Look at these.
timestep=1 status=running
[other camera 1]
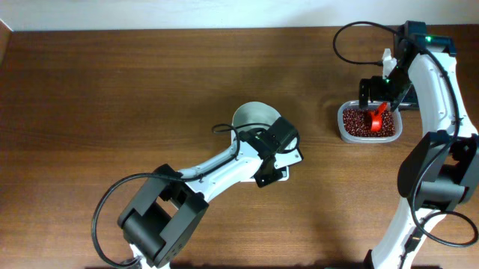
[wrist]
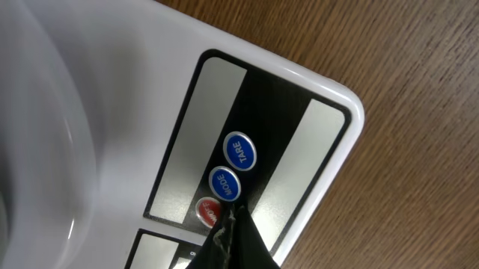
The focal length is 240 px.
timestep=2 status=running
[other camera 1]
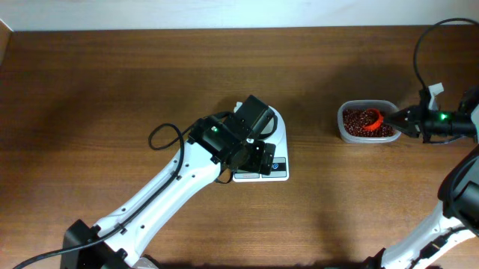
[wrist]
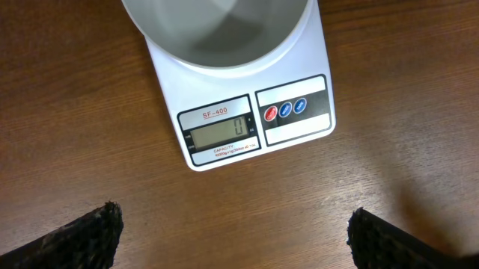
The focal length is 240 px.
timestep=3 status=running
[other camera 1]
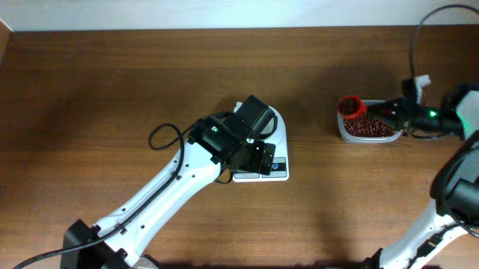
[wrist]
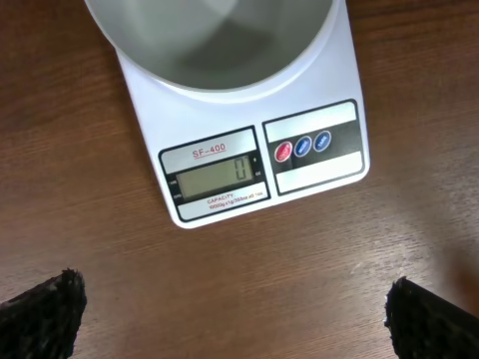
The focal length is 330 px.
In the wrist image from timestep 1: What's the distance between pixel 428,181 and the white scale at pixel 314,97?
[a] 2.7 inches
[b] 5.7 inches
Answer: [a]
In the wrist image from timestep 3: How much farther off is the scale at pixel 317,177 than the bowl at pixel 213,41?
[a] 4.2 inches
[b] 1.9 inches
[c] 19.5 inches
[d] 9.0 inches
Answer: [b]
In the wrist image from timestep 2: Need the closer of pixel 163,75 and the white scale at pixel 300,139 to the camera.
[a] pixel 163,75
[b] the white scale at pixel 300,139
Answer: [a]
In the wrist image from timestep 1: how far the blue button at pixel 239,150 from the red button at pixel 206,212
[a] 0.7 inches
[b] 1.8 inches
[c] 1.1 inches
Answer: [c]
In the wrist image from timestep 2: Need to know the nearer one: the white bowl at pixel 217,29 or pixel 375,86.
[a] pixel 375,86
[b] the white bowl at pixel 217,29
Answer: [b]
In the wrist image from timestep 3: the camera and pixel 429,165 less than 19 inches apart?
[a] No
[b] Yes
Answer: [b]
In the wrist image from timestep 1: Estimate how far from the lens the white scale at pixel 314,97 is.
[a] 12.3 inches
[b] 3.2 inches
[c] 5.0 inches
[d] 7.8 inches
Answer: [b]
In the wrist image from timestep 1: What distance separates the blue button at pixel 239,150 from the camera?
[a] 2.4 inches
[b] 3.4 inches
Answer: [b]
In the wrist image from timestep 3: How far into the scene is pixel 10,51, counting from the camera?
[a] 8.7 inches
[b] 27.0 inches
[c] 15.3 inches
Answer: [a]
